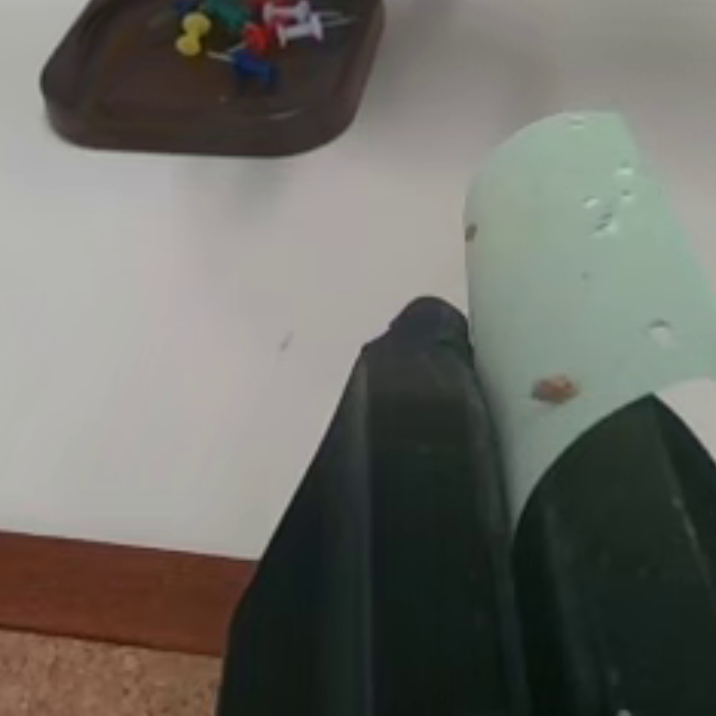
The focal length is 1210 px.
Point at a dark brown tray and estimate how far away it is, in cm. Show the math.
Position in the image: (96, 90)
Edges: (50, 58), (374, 58)
Size in the image = 374 − 50 = 324 px
Actual size ≈ 9.5 cm
Distance from the camera = focal length × actual size / size in the image = 1210 × 9.5 / 324 = 35.5 cm
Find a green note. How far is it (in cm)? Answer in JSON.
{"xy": [595, 267], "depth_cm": 8.7}
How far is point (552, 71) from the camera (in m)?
0.352
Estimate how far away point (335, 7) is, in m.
0.364
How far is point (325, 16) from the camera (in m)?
0.359
